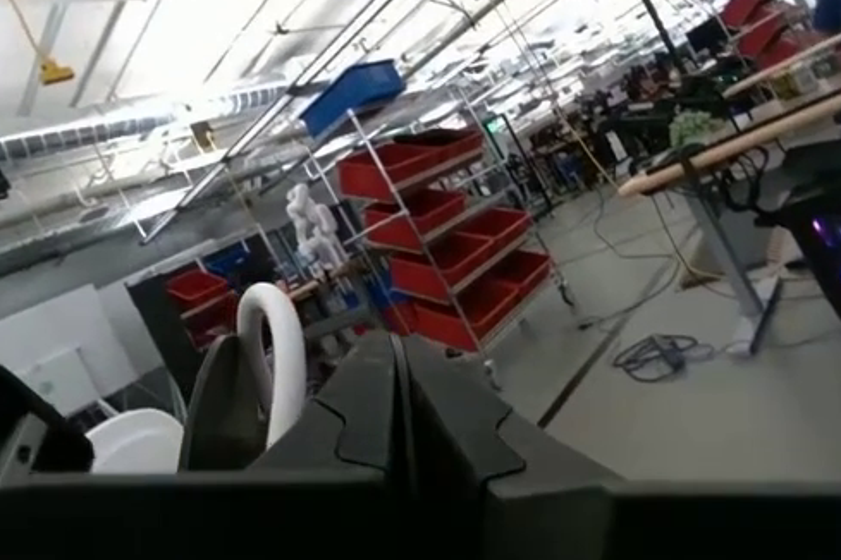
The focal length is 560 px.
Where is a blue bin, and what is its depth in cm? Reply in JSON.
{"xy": [368, 85], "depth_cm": 307.8}
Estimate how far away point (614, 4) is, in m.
4.76
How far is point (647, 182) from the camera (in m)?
2.06
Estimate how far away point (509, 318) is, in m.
3.29
